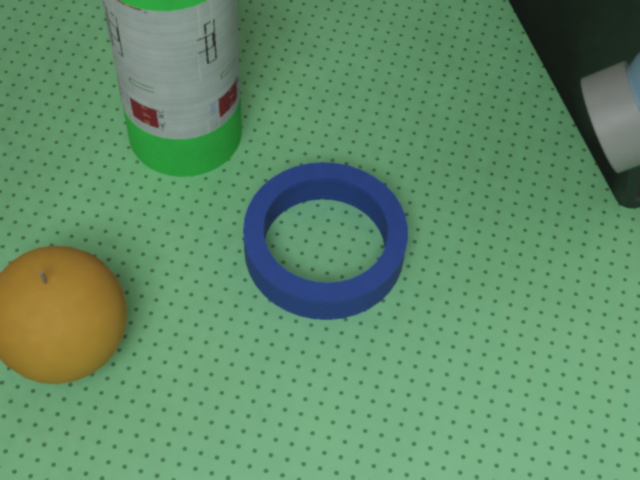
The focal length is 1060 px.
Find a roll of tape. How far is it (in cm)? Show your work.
Location: (338, 189)
Opposite edges: (244, 241), (407, 241)
Apparent size = 407 - 244 = 163 px
Actual size ≈ 9.9 cm
Depth = focal length · actual size / apparent size = 1060 · 9.9 / 163 = 64.4 cm
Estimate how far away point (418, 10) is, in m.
0.778
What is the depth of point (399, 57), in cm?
75.3
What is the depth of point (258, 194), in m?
0.656
